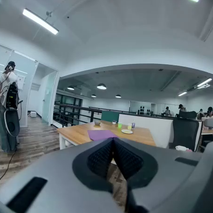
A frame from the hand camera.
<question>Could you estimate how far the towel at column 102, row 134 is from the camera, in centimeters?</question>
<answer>That's 72.5cm.</answer>
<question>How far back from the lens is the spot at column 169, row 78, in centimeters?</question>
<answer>Estimated at 285.6cm.</answer>
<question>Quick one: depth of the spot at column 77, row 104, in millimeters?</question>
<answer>Somewhere near 5222mm.</answer>
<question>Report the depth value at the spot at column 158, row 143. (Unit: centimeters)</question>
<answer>That's 101.2cm.</answer>
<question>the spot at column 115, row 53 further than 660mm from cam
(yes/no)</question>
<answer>yes</answer>
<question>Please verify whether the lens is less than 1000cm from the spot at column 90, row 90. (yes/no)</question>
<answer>yes</answer>
